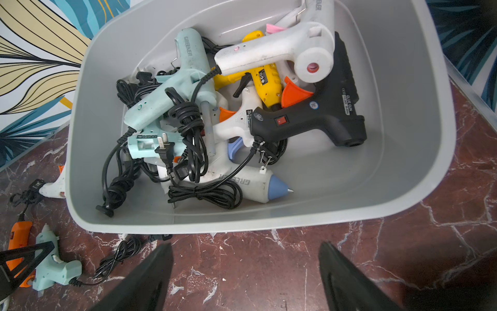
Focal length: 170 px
**Question:** Looking at this photo, what's the depth of the white glue gun at (302, 44)?
**Answer:** The z-distance from the camera to the white glue gun at (302, 44) is 19 cm.

**Question:** Shift needed to aim at the white glue gun at (302, 44), excluding any forward motion?
**Answer:** Aiming the tool tip at the white glue gun at (302, 44) without moving forward requires 6 cm right and 10 cm up.

**Question:** Give the lateral move that would center the gripper on the storage box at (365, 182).
**Answer:** The left-right offset of the storage box with respect to the end effector is 14 cm right.

